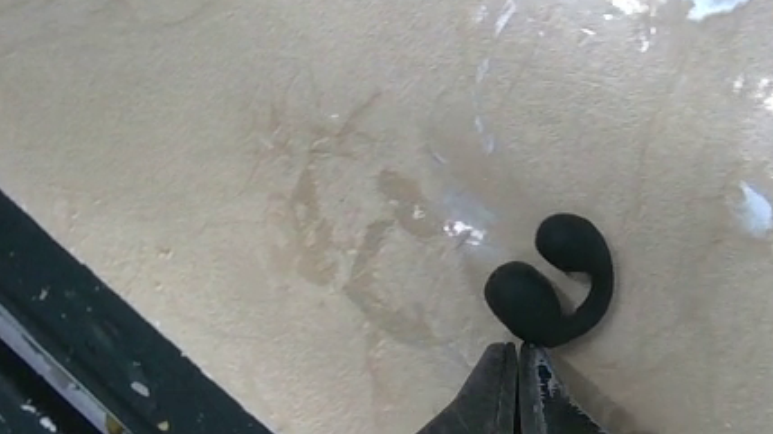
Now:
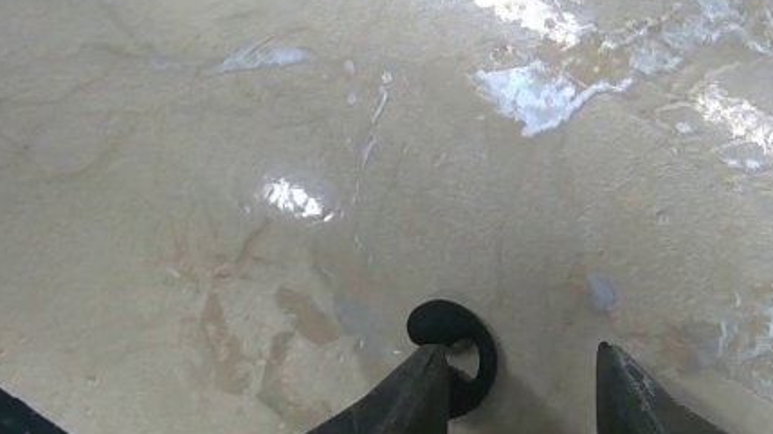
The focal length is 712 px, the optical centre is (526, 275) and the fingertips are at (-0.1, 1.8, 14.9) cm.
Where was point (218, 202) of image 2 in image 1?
[325, 68]
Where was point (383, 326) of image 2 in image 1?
[496, 223]
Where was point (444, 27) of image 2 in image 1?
out of view
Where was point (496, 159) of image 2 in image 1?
[653, 43]
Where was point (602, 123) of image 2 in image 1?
out of view
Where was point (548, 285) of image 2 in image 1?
[697, 195]
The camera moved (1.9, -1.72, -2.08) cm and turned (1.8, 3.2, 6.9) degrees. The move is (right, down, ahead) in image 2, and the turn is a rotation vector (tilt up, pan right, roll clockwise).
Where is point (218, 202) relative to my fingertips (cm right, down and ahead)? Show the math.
Same point in image 1: (325, 68)
Lens distortion: small
Without the rotation = (325, 68) rotated by (-1.8, -3.2, -6.9) degrees = (261, 117)
Disparity in y = 117 − 202 = -85 px
Pixels from centre = 117 − 275 = -158 px
Depth = (focal length × move down − pixels from centre × move ahead) / disparity = (712 × (-1.72) − (-158) × (-2.08)) / (-85) = (-1224.64 − 328.64) / (-85) = -1553.28 / (-85) = 18.3 cm
Right of the camera = (x − centre x) × depth / focal length = (218 − 526) × 18.3 / 712 = -7.9 cm
Down from the camera = (y − centre y) × depth / focal length = (202 − 275) × 18.3 / 712 = -1.9 cm
Offset = (right, down, depth) − fingertips = (-7.9, -1.9, 18.3) − (-0.1, 1.8, 14.9) = (-7.8, -3.7, 3.4) cm
Would closing now pinch that exact spot? no
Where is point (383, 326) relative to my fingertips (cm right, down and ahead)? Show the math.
Same point in image 1: (496, 223)
Lens distortion: small
Without the rotation = (496, 223) rotated by (-1.8, -3.2, -6.9) degrees = (451, 252)
Disparity in y = 252 − 326 = -74 px
Pixels from centre = 252 − 275 = -23 px
Depth = (focal length × move down − pixels from centre × move ahead) / disparity = (712 × (-1.72) − (-23) × (-2.08)) / (-74) = (-1224.64 − 47.84) / (-74) = -1272.48 / (-74) = 17.2 cm
Right of the camera = (x − centre x) × depth / focal length = (383 − 526) × 17.2 / 712 = -3.5 cm
Down from the camera = (y − centre y) × depth / focal length = (326 − 275) × 17.2 / 712 = 1.2 cm
Offset = (right, down, depth) − fingertips = (-3.5, 1.2, 17.2) − (-0.1, 1.8, 14.9) = (-3.4, -0.6, 2.3) cm
Would closing now pinch that exact spot? no
